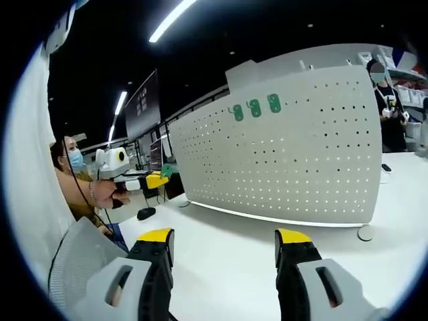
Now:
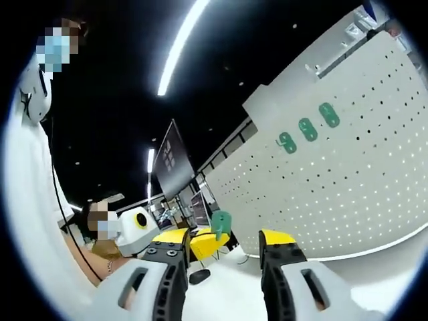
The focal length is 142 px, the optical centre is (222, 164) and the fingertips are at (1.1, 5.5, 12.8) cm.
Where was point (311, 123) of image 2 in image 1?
[259, 104]
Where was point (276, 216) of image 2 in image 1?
[224, 175]
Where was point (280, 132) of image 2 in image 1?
[235, 102]
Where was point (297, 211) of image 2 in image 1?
[242, 175]
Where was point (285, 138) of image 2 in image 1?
[237, 108]
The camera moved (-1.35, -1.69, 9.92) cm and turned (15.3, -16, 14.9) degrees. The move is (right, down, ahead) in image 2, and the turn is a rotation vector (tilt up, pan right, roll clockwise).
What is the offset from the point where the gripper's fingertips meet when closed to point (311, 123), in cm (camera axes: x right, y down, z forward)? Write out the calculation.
In image 1: (259, 104)
Lens distortion: too large to triangulate
Estimated depth ≈ 20.8 cm
Right of the camera ≈ 16.0 cm
Down from the camera ≈ -7.3 cm
Offset = (right, down, depth) − fingertips = (16.0, -7.3, 20.8) − (1.1, 5.5, 12.8) = (14.9, -12.8, 8.0) cm
Would the fingertips close on that exact spot? no
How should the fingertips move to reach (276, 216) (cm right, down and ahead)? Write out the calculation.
In image 1: (224, 175)
Lens distortion: too large to triangulate
Estimated depth ≈ 32.9 cm
Right of the camera ≈ 14.0 cm
Down from the camera ≈ 13.4 cm
Offset = (right, down, depth) − fingertips = (14.0, 13.4, 32.9) − (1.1, 5.5, 12.8) = (12.9, 7.9, 20.1) cm
Would the fingertips close on that exact spot? no
